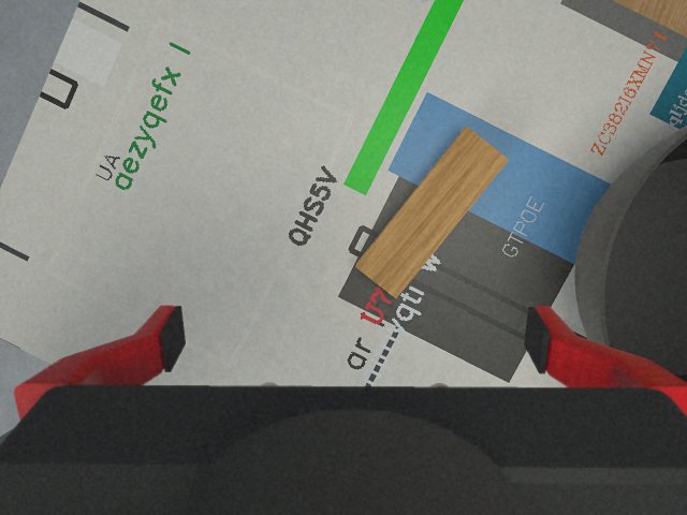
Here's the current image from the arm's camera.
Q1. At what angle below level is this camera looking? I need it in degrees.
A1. About 84°.

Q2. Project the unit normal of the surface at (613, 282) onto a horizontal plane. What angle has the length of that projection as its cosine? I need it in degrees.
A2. About 90°.

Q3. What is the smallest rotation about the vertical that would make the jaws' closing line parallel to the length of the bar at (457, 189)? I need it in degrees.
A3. About 52°.

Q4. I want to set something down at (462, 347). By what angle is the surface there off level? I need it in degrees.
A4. About 0°.

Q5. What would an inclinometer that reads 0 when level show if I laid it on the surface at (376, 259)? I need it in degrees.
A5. About 0°.

